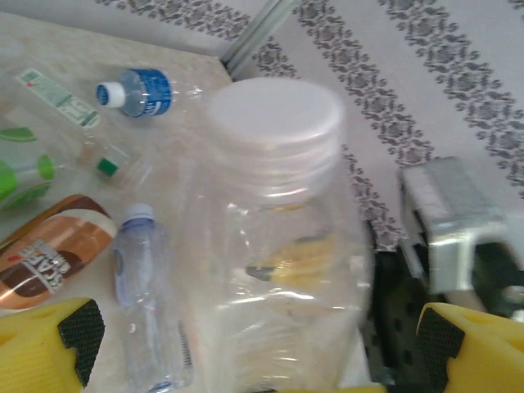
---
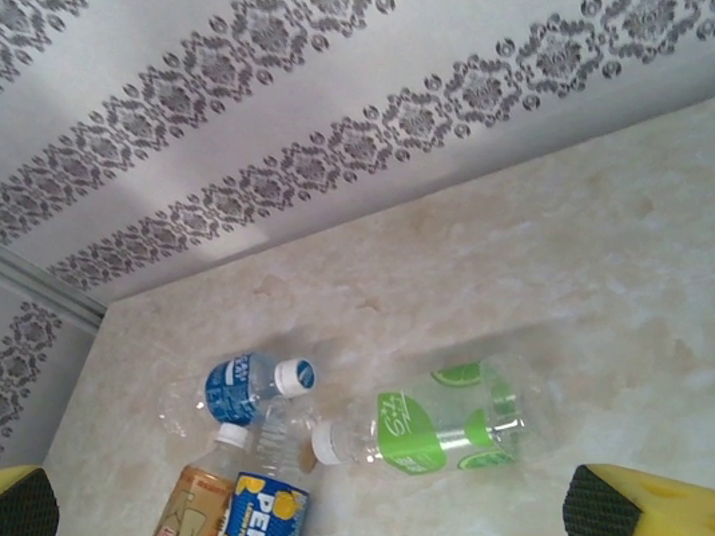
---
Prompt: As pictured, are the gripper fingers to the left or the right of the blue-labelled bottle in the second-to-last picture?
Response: right

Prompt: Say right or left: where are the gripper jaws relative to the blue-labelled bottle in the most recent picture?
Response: right

